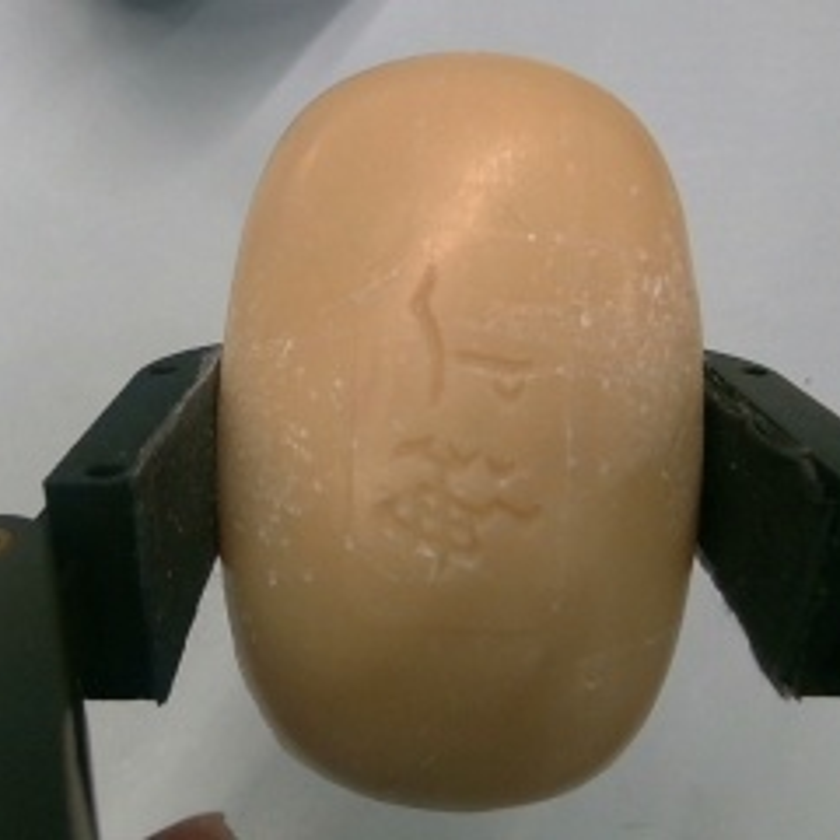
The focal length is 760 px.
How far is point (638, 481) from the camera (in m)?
0.078
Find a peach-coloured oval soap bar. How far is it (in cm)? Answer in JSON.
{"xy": [460, 407], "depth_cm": 7.3}
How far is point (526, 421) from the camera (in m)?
0.073
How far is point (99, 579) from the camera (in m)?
0.073
